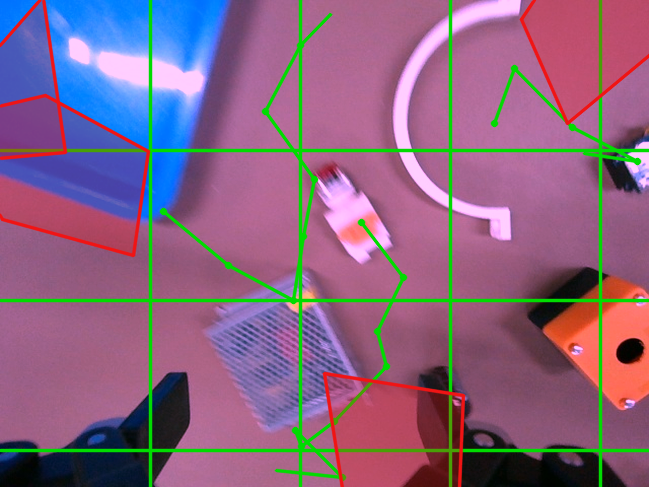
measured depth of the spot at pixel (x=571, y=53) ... 309mm
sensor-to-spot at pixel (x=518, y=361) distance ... 367mm
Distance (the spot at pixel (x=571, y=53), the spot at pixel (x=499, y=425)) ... 337mm
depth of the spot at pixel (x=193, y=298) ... 366mm
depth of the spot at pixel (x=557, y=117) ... 320mm
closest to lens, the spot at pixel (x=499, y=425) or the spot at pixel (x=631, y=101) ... The spot at pixel (x=631, y=101)
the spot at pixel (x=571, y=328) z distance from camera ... 305mm
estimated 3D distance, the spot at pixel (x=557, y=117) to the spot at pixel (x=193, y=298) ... 353mm
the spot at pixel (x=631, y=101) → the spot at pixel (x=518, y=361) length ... 240mm
